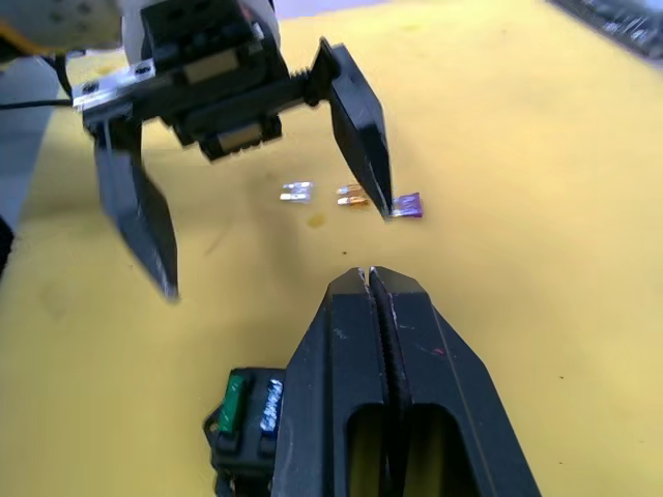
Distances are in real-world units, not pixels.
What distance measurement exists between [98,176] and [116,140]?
0.053 ft

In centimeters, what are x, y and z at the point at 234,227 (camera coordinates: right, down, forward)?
(-5.8, -1.3, 24.2)

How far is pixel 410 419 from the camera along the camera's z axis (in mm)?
61

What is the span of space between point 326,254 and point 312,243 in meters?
0.011

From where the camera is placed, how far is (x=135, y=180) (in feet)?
0.459

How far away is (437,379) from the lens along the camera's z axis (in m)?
0.063

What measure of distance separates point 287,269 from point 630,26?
436mm

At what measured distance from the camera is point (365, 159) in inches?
5.70

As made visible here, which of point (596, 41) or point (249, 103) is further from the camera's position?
point (596, 41)

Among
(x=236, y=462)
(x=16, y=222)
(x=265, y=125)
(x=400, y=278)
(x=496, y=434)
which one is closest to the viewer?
(x=496, y=434)

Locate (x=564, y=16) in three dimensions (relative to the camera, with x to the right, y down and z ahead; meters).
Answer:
(0.252, -0.256, 0.444)

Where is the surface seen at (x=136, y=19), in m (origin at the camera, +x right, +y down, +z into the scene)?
(-0.073, -0.085, 0.149)

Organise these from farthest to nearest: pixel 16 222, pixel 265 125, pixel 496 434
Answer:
pixel 16 222 > pixel 265 125 > pixel 496 434

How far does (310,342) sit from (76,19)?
21.1 centimetres

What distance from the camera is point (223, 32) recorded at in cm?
15.5

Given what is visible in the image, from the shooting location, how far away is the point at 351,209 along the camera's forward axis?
0.819 feet

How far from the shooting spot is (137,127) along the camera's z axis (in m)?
0.159

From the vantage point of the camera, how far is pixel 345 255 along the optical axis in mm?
227

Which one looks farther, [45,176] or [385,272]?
[45,176]

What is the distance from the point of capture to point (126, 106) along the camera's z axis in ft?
0.503

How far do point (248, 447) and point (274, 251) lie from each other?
11.0cm

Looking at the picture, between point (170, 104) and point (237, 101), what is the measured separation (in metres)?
0.027

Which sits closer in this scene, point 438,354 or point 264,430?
point 438,354
